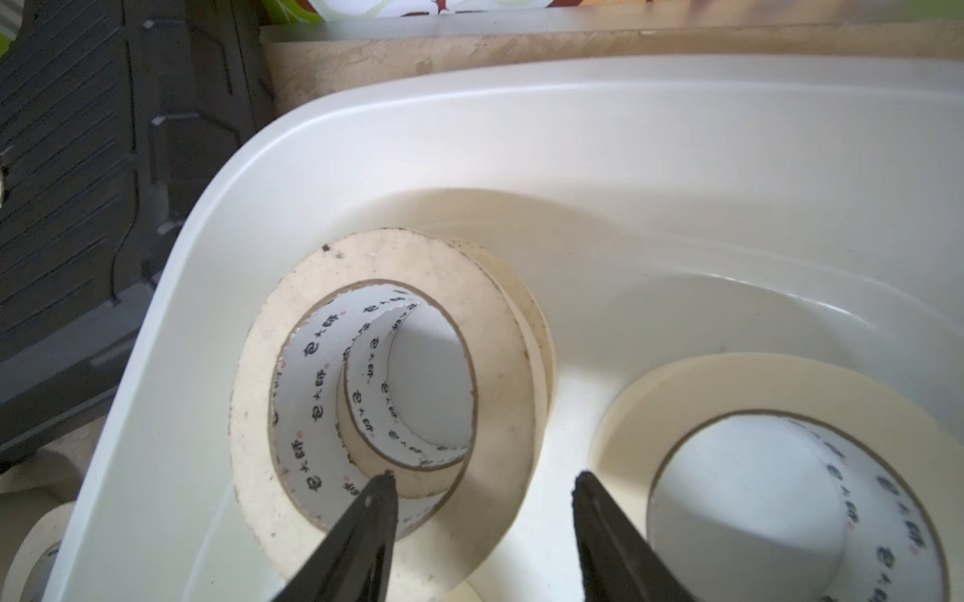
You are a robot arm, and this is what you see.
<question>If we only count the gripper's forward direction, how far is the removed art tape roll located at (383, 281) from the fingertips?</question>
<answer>0.039 m</answer>
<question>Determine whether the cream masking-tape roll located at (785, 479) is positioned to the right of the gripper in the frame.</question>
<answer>yes</answer>
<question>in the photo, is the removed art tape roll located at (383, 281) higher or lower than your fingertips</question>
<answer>higher</answer>
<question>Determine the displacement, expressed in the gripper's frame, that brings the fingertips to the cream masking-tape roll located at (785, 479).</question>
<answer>right 0.116 m, down 0.027 m, forward 0.025 m</answer>
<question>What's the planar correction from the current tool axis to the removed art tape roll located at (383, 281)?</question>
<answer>left 0.032 m, up 0.044 m</answer>
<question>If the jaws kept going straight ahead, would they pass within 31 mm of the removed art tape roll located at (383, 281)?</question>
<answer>no</answer>
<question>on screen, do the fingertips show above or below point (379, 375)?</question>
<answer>below</answer>
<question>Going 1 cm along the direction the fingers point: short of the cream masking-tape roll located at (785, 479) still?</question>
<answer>yes</answer>
